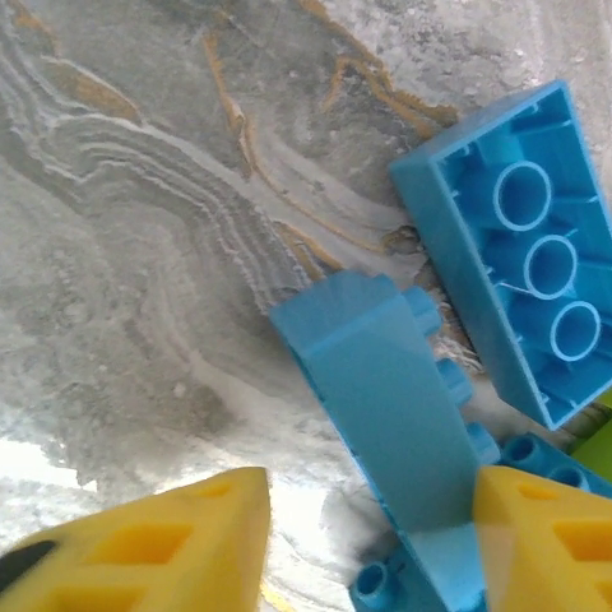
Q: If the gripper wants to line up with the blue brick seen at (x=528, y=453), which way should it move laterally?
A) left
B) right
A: B)
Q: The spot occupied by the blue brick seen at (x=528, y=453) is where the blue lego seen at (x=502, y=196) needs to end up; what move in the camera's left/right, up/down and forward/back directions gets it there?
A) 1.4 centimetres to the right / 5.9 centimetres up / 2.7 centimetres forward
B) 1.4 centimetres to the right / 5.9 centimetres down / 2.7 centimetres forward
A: B)
